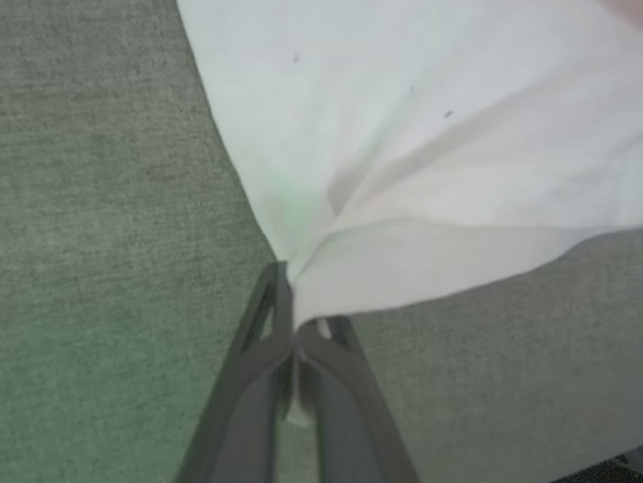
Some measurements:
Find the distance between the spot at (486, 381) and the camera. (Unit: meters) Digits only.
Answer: 0.146
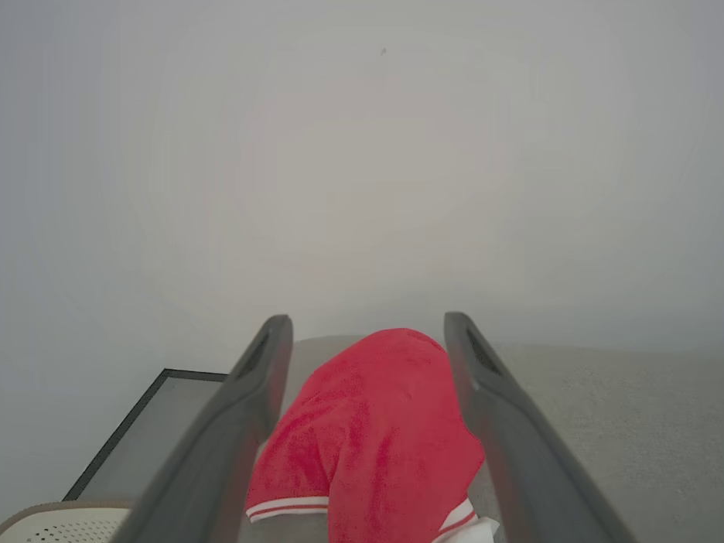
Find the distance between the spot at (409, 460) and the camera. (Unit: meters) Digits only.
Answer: 0.312
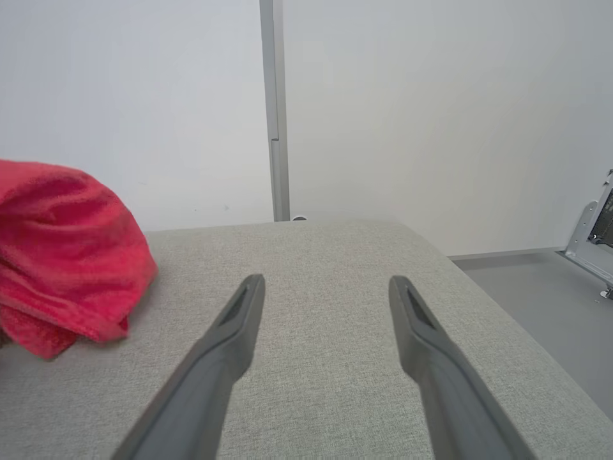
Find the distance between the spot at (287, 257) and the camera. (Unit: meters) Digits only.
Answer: 0.391
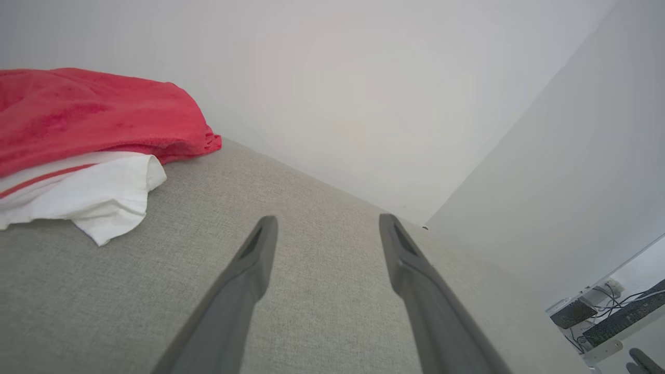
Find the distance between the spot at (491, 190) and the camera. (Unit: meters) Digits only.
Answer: 0.787
